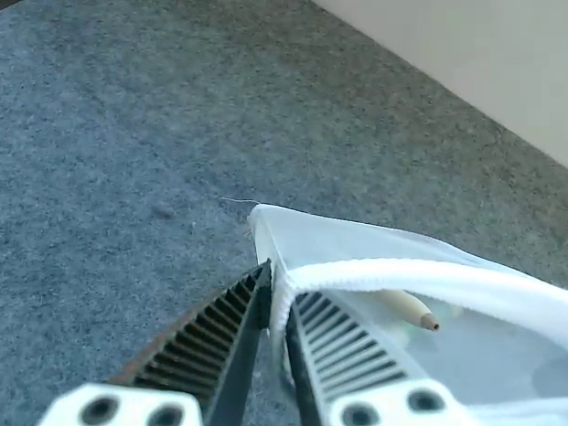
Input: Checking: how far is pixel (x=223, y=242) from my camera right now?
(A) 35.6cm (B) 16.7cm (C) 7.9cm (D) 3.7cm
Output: (A) 35.6cm
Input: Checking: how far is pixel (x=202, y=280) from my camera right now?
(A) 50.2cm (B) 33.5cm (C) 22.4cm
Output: (B) 33.5cm
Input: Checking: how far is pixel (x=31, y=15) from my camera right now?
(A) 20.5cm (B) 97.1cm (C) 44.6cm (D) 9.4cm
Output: (C) 44.6cm
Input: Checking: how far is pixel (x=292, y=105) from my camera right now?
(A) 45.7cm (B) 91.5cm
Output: (A) 45.7cm
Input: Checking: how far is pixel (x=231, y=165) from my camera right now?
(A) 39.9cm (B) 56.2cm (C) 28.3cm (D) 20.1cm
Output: (A) 39.9cm
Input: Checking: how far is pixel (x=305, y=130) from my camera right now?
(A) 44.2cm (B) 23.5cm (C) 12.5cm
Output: (A) 44.2cm
